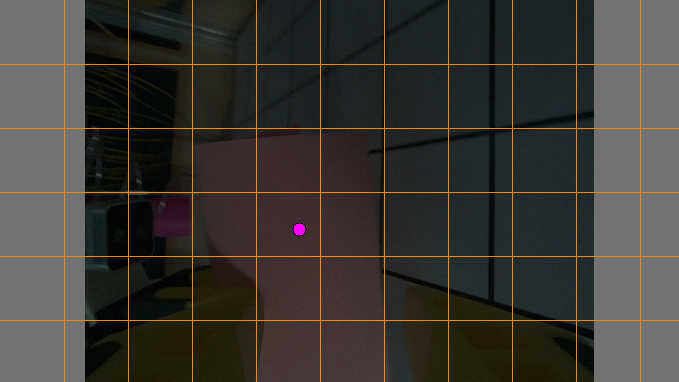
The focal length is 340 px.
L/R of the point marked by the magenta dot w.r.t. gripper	left
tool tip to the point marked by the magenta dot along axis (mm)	99
